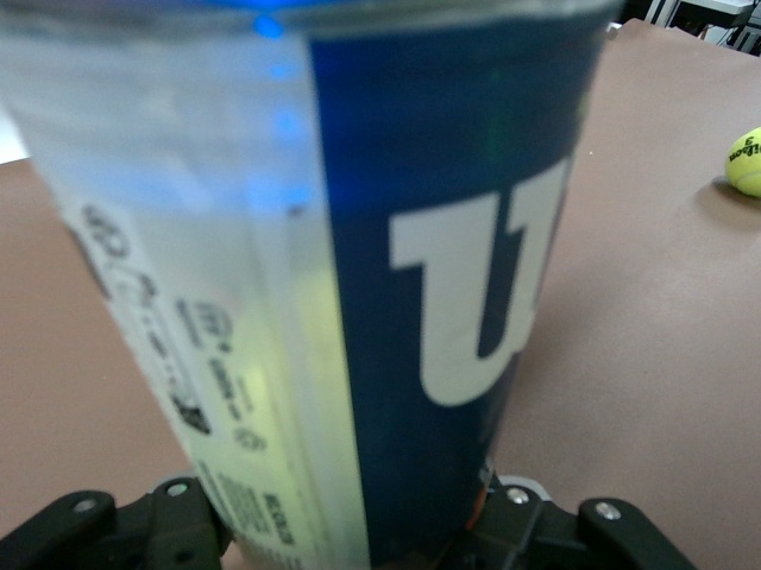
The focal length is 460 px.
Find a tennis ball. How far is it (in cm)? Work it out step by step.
Pixel: (743, 159)
Edges: (743, 137), (743, 191)
Size in pixels = 191 - 137 = 54 px
Real size ≈ 5.3 cm
Distance = focal length · real size / size in pixels = 460 · 5.3 / 54 = 45.1 cm
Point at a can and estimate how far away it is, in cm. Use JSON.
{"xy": [307, 192], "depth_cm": 5.1}
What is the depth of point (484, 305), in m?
0.064
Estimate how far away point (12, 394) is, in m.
0.232
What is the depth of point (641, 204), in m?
0.432
